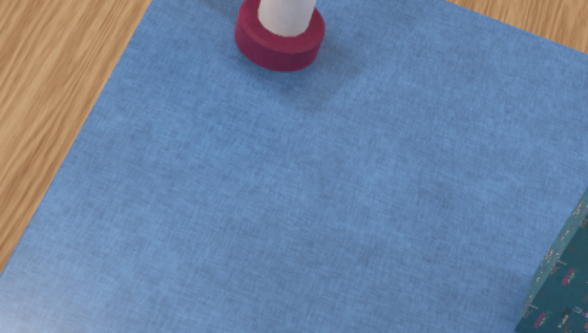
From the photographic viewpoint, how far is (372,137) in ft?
4.41

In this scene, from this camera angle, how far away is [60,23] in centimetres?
240.5

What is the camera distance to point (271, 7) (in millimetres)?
1337

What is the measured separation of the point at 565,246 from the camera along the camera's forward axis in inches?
44.74

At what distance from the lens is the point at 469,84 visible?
1.42 meters

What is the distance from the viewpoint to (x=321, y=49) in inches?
55.41
